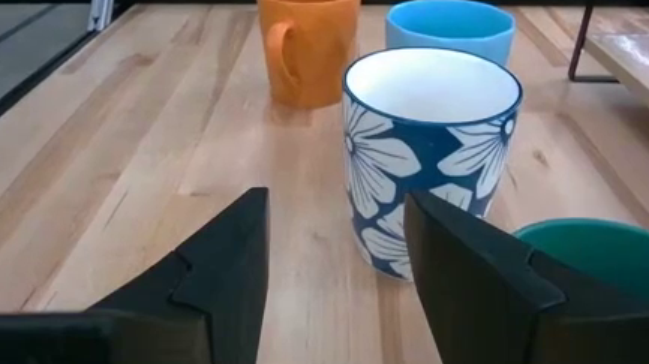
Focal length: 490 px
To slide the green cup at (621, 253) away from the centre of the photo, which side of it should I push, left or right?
Left
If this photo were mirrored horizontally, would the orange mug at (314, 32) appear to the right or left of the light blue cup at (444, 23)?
Right
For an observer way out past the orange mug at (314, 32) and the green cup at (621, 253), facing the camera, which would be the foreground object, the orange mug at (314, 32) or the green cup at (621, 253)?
The orange mug
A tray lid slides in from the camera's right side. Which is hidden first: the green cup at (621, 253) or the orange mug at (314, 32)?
The green cup
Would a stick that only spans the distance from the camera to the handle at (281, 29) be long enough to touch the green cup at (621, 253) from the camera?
Yes
